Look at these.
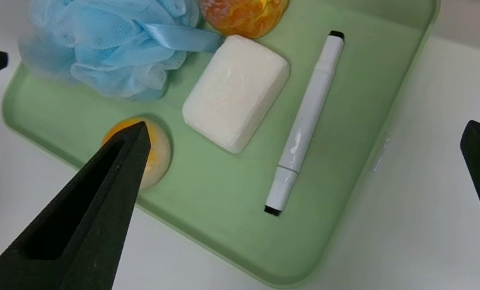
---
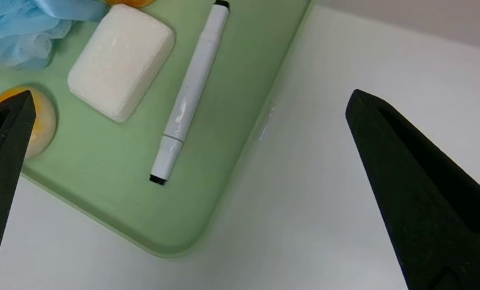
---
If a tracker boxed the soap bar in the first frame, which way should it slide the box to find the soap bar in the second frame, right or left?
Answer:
left
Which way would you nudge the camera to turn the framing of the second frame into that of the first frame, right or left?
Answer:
left
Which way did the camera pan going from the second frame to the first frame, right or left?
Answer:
left
